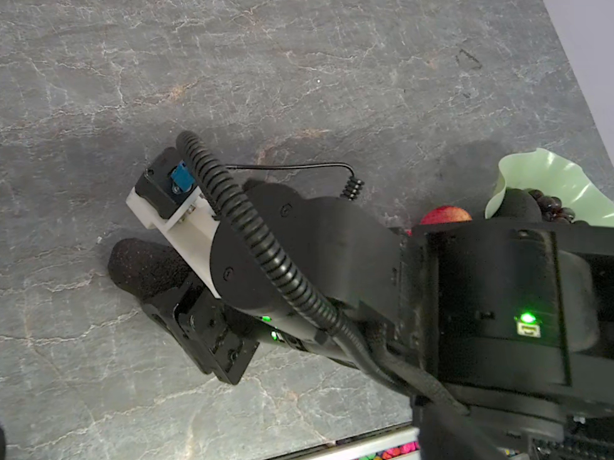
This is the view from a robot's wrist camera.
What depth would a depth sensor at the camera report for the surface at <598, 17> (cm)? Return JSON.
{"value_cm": 82.1}

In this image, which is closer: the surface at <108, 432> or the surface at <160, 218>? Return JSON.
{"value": "surface at <160, 218>"}

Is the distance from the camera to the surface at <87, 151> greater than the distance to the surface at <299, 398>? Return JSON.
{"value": false}

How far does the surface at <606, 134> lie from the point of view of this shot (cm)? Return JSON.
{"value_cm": 81.7}

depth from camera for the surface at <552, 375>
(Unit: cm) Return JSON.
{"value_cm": 19.4}

